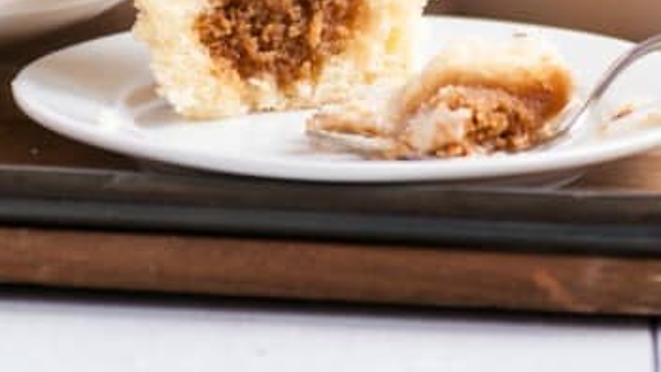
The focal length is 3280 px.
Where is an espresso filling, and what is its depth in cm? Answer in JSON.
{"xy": [282, 23], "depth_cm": 59.7}
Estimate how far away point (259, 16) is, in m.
0.598
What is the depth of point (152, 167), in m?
0.567
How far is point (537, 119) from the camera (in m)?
0.569
